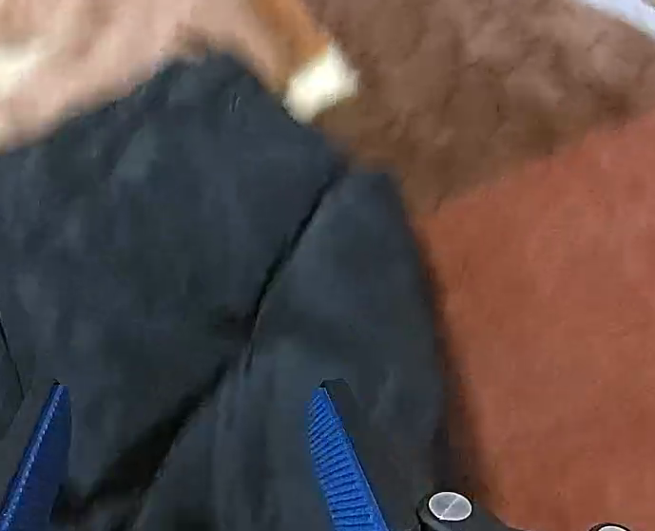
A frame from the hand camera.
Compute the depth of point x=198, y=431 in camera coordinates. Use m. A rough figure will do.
0.16 m.
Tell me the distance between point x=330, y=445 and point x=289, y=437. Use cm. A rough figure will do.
5 cm.
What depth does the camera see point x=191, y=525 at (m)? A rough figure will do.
0.14 m.
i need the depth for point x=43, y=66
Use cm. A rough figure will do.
53 cm.
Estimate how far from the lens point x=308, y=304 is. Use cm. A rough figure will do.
17 cm.
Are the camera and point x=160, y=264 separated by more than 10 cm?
Yes.
